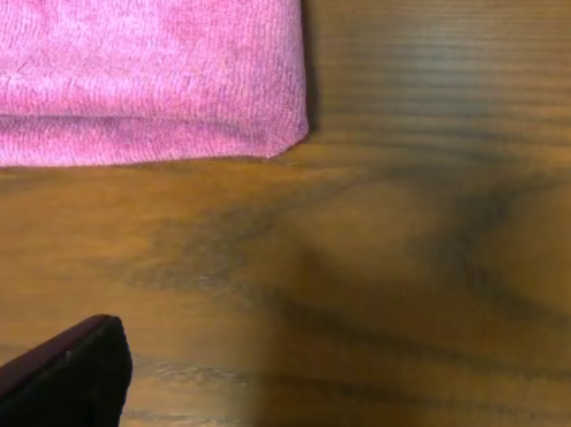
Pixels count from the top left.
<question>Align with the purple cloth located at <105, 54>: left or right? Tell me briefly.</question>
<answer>Left, as far as I can tell.</answer>
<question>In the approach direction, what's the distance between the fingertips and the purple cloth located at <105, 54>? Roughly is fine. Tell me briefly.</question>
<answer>12 cm.</answer>
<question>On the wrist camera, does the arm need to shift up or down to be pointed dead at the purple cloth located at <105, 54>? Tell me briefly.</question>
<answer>Up, in its own frame.</answer>
